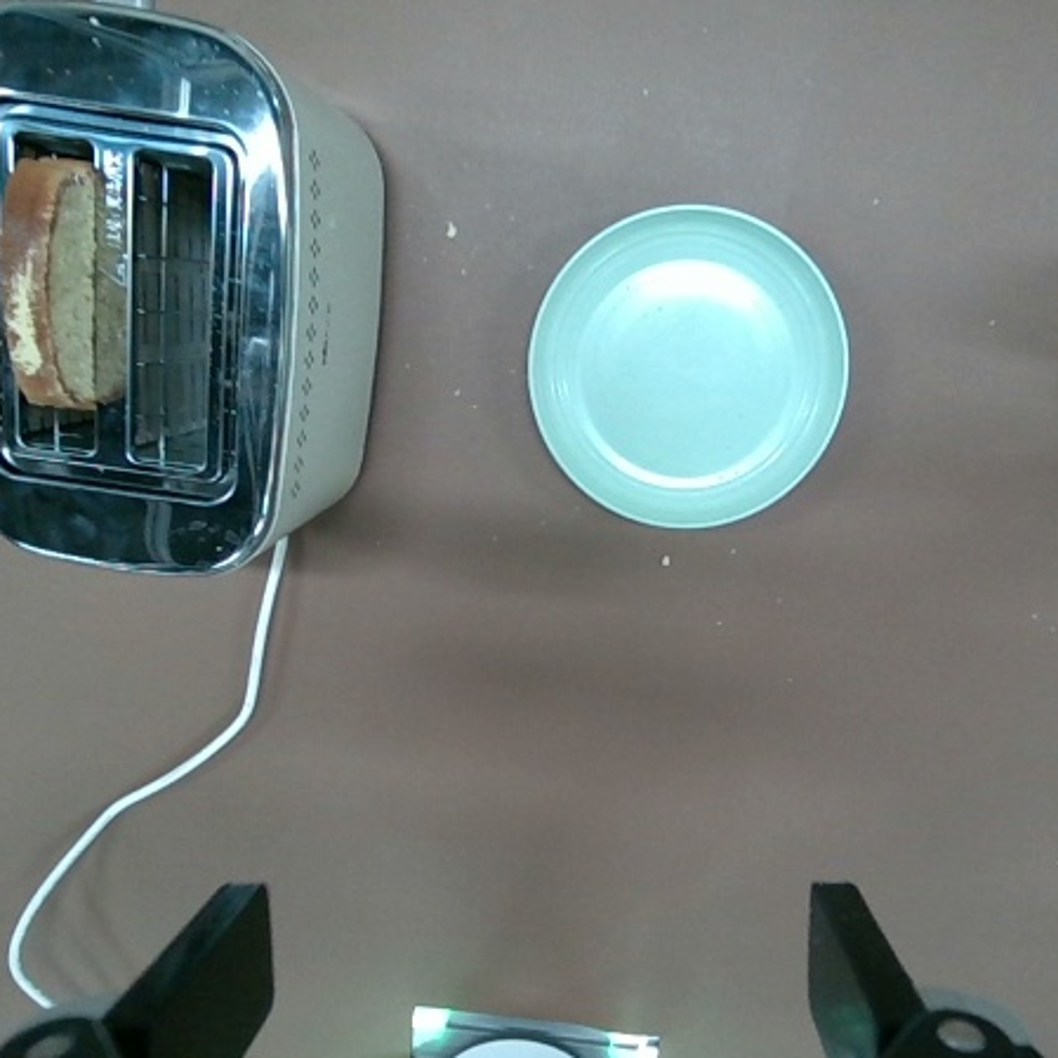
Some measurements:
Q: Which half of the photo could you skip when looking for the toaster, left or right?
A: right
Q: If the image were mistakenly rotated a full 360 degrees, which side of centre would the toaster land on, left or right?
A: left
